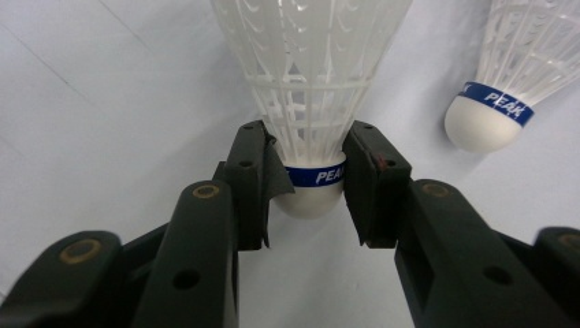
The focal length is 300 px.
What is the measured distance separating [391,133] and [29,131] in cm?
13.8

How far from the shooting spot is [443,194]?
2.93 inches

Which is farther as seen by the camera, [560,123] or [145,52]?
[560,123]

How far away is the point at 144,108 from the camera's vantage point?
0.110 metres

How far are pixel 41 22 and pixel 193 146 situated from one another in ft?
0.224

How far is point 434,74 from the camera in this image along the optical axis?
122 mm

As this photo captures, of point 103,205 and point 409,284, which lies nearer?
point 409,284

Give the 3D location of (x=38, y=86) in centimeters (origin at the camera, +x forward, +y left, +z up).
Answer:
(10.6, 9.1, 2.9)

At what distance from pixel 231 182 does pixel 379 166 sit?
4.0 centimetres

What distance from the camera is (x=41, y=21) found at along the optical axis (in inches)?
4.11

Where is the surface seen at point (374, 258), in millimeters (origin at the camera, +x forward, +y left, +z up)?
(125, -35, -40)

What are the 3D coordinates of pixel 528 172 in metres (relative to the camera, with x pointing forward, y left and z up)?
(0.130, -0.106, -0.003)

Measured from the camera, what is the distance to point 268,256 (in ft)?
0.393

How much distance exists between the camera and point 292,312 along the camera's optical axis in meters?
0.122

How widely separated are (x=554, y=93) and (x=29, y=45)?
0.211 meters

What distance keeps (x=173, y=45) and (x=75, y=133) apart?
0.048 meters

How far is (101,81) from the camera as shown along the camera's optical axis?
108 millimetres

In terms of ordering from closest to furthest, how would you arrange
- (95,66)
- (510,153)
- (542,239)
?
(542,239), (95,66), (510,153)

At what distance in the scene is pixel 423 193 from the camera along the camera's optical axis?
0.075 metres

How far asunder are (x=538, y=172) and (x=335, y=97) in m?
0.112

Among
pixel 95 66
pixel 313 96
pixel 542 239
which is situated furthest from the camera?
pixel 95 66

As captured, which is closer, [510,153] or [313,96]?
[313,96]

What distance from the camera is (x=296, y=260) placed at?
0.121m
